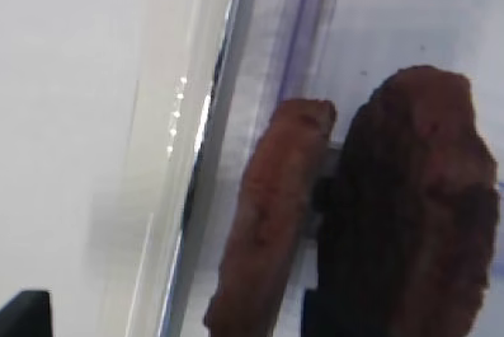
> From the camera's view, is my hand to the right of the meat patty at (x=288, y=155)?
No
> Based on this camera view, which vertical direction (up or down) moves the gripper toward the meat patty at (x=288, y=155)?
up
